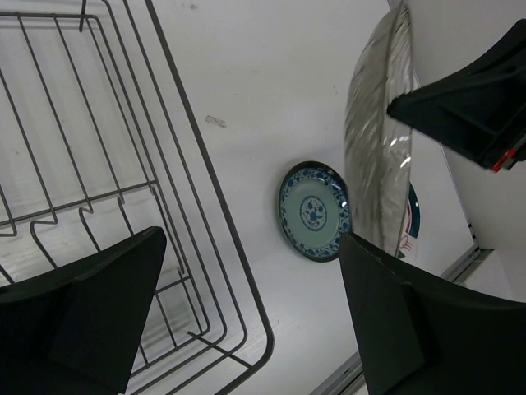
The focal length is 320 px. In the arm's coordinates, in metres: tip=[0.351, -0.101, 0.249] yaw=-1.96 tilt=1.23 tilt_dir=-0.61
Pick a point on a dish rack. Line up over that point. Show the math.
Dish rack: at (104, 156)
Spot straight below the gripper: (138, 267)
Error right in the picture ~ -0.049 m
Error up in the picture ~ 0.115 m
Picture right, in the arm's axes = (cos(yaw), sin(yaw)) = (cos(-1.96), sin(-1.96)) = (-0.379, -0.925)
Picture up, in the arm's axes = (-sin(yaw), cos(yaw)) = (0.925, -0.379)
Move = error right * picture right + error up * picture up = -0.049 * (-0.379, -0.925) + 0.115 * (0.925, -0.379) = (0.125, 0.002) m
Goal = tip + move = (0.351, -0.101) + (0.125, 0.002) = (0.476, -0.099) m
Length of the move = sqrt(0.125**2 + 0.002**2) = 0.125 m
Lined up before the move (within 0.02 m)? 0.125 >= 0.02, so no
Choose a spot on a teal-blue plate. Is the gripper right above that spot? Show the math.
Teal-blue plate: at (313, 207)
Spot straight below the gripper: (138, 267)
Error right in the picture ~ 0.241 m
Error up in the picture ~ 0.102 m
Picture right, in the arm's axes = (cos(yaw), sin(yaw)) = (cos(-1.96), sin(-1.96)) = (-0.379, -0.925)
Picture up, in the arm's axes = (-sin(yaw), cos(yaw)) = (0.925, -0.379)
Move = error right * picture right + error up * picture up = 0.241 * (-0.379, -0.925) + 0.102 * (0.925, -0.379) = (0.003, -0.262) m
Goal = tip + move = (0.351, -0.101) + (0.003, -0.262) = (0.354, -0.363) m
Length of the move = sqrt(0.003**2 + (-0.262)**2) = 0.262 m
Lined up (within 0.02 m)? 0.262 >= 0.02, so no
